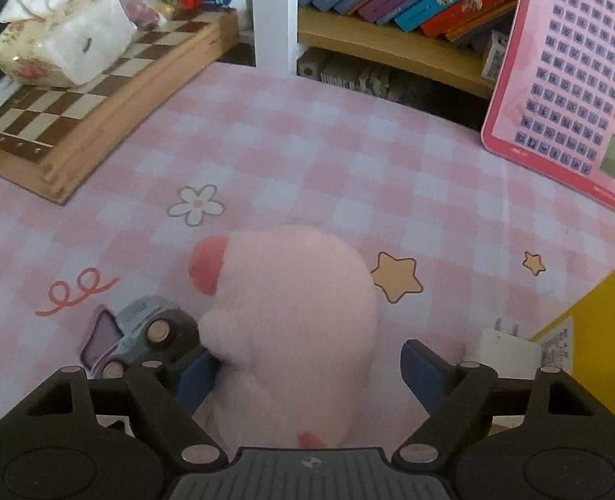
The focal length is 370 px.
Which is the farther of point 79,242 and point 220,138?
point 220,138

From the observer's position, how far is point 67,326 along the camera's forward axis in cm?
19.6

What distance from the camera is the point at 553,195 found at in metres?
0.278

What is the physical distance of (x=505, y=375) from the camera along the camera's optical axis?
0.167 meters

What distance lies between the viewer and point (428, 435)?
60 millimetres

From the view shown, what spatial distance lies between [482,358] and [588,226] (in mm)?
198

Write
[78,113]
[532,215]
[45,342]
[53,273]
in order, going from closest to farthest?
[45,342] → [53,273] → [78,113] → [532,215]

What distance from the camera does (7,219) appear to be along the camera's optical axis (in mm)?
241

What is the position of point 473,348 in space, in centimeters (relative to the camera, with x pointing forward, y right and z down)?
(18.9, 9.3, 5.5)

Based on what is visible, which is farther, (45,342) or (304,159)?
(304,159)

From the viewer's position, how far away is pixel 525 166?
11.54 inches

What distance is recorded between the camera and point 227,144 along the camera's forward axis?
0.289 m

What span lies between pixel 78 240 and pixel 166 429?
224 millimetres

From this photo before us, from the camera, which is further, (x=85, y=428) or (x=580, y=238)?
(x=580, y=238)

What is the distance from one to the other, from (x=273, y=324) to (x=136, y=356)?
81 millimetres

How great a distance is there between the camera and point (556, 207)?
270 mm

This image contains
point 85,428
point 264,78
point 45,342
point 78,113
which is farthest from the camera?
point 264,78

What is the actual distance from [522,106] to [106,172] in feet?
1.177

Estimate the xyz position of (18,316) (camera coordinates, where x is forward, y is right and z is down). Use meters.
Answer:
(0.196, -0.199, 0.044)

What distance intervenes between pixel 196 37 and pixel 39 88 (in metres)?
0.169

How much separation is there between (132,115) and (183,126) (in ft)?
0.158

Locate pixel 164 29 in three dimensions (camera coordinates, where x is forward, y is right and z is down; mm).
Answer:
(325, -152, -237)

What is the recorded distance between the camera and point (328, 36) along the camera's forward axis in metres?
0.334
